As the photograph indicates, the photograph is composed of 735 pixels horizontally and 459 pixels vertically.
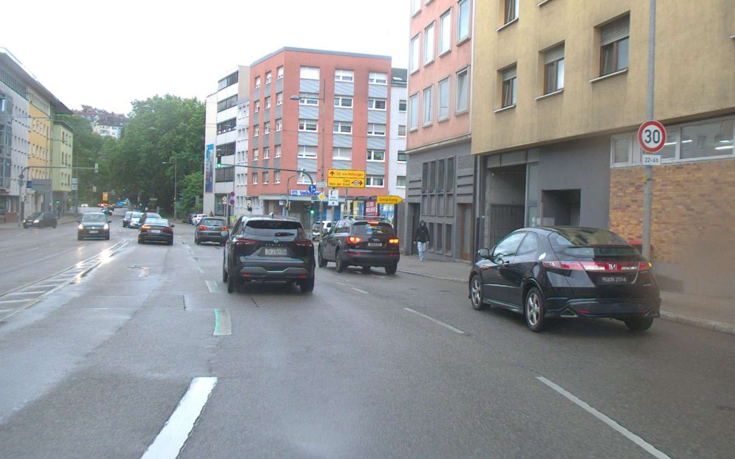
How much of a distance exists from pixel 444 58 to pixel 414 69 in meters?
4.76

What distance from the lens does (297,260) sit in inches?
571

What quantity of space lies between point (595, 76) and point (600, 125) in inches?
52.7

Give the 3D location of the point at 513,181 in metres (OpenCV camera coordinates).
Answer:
(5.67, -1.79, 27.97)

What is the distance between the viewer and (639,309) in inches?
369

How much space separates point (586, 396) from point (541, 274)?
3.33m

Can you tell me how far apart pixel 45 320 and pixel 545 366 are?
24.1 ft

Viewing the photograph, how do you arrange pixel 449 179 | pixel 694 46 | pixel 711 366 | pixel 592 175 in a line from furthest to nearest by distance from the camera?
pixel 449 179 > pixel 592 175 > pixel 694 46 > pixel 711 366

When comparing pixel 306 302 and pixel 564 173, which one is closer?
pixel 306 302

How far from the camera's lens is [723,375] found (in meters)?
7.41

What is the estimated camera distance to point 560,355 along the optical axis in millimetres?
8431

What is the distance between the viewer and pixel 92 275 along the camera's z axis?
61.6 ft

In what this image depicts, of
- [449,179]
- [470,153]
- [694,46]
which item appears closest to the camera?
[694,46]

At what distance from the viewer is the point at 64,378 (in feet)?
22.5

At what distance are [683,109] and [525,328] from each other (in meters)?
7.54

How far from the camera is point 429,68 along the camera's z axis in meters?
34.2

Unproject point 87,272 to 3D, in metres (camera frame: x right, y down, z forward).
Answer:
(-7.54, 1.11, 19.50)

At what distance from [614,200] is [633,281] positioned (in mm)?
9853

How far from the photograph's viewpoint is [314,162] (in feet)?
261

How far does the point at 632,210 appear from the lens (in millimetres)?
17968

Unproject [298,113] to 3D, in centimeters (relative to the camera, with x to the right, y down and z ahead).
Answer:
(-758, -1214, 7886)

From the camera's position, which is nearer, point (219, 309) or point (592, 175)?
point (219, 309)

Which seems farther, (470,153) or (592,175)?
(470,153)
